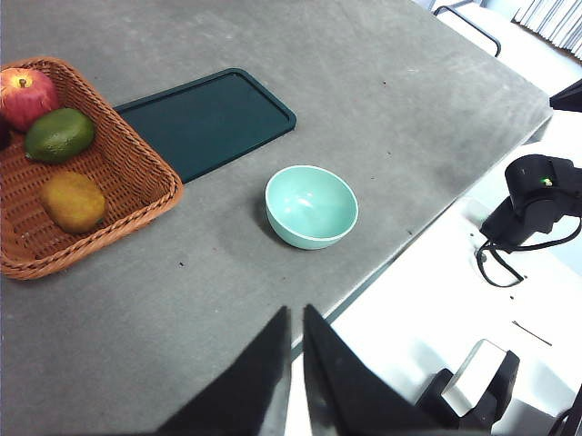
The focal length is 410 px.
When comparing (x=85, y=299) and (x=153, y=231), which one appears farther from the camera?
(x=153, y=231)

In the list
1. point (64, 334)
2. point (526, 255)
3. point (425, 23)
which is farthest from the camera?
point (425, 23)

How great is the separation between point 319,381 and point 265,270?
414mm

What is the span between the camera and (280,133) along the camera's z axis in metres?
0.647

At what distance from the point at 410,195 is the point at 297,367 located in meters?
0.329

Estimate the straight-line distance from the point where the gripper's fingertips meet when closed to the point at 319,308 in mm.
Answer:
373

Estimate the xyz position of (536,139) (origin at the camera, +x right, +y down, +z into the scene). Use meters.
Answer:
(0.528, -0.175, 0.917)

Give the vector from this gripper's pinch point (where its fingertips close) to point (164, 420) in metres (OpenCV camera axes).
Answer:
(-0.124, 0.156, 0.259)

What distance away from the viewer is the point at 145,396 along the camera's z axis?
390 millimetres

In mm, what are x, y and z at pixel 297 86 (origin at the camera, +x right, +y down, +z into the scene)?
(0, -235, 735)

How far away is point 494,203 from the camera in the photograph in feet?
2.215

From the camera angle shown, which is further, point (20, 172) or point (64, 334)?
point (20, 172)

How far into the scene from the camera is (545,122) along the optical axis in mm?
883

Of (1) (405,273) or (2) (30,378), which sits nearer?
(2) (30,378)

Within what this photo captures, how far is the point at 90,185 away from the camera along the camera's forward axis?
45.0cm

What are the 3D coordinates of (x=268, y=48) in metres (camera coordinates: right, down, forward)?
(-0.055, -0.323, 0.785)

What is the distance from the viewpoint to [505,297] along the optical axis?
55.8cm

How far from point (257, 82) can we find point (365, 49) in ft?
0.958

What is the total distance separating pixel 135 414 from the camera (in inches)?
14.93

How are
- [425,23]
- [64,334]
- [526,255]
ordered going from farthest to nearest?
[425,23] → [526,255] → [64,334]

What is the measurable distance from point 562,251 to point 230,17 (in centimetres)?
72.2

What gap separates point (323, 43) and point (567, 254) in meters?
0.587

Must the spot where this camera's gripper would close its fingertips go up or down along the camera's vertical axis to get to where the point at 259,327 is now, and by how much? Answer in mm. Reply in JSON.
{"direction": "down", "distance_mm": 91}

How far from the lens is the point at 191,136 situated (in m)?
0.599

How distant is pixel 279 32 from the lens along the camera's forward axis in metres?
0.827

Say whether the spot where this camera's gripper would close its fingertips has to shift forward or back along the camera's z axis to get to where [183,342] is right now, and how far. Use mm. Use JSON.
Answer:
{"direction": "forward", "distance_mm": 304}

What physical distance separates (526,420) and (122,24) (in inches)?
32.79
